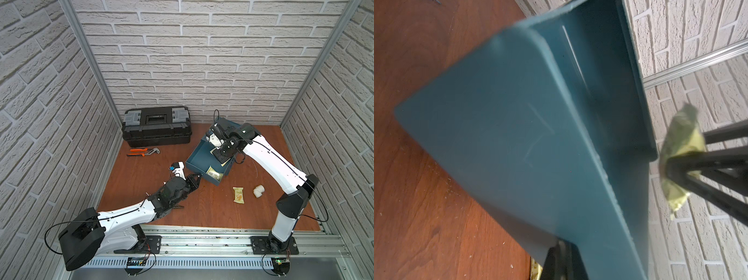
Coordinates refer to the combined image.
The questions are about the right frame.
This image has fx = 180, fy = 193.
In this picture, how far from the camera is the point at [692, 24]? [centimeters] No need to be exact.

Looks like 58 centimeters.

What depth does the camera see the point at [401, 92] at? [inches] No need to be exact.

Roughly 8 inches.

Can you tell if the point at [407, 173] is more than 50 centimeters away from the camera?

nope

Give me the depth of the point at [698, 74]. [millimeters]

Its depth is about 691 millimeters.

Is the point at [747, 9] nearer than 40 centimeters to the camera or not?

nope

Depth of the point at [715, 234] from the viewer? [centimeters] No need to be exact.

Roughly 52 centimeters.

